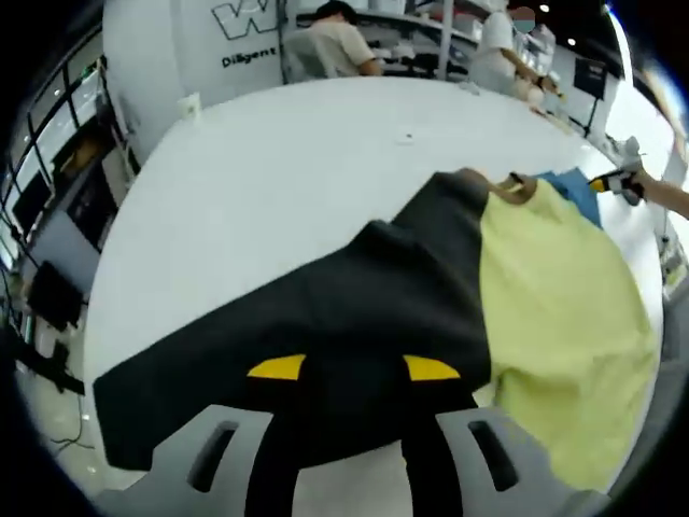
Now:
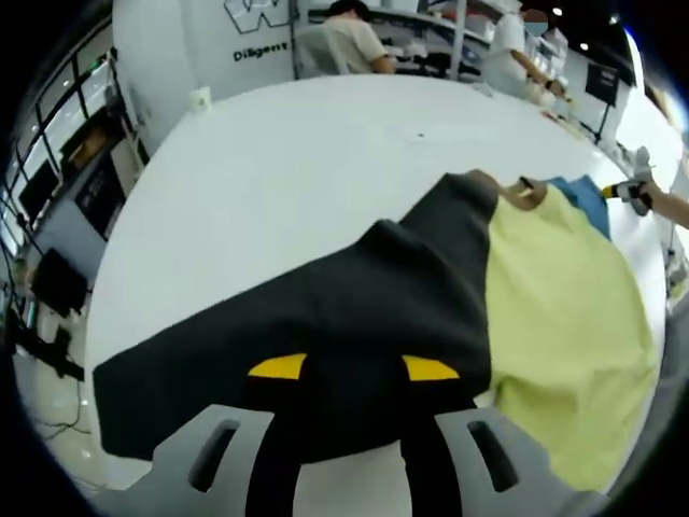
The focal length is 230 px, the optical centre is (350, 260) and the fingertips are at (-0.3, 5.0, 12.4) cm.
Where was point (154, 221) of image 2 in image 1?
[146, 226]
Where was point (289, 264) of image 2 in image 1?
[282, 268]
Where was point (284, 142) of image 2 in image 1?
[273, 147]
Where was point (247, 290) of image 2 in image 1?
[243, 295]
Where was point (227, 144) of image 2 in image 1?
[217, 149]
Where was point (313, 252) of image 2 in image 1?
[306, 255]
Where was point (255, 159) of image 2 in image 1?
[244, 165]
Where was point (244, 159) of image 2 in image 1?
[234, 165]
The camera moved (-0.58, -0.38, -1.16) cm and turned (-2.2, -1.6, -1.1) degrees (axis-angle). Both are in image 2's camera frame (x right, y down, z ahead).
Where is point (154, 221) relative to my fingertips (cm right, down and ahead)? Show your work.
Same point in image 1: (146, 226)
Lens distortion: too large to triangulate
Estimated depth ≈ 14.1 cm
Right of the camera ≈ -16.8 cm
Down from the camera ≈ -3.4 cm
From the fingertips = (right, down, depth) - fingertips = (-16.8, -3.4, 14.1) - (-0.3, 5.0, 12.4) = (-16.5, -8.4, 1.7) cm
Between the fingers? no
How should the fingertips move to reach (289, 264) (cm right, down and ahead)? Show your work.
Same point in image 1: (282, 268)
Lens distortion: too large to triangulate
Estimated depth ≈ 16.4 cm
Right of the camera ≈ -4.5 cm
Down from the camera ≈ 0.3 cm
From the fingertips = (right, down, depth) - fingertips = (-4.5, 0.3, 16.4) - (-0.3, 5.0, 12.4) = (-4.2, -4.7, 4.0) cm
Between the fingers? no
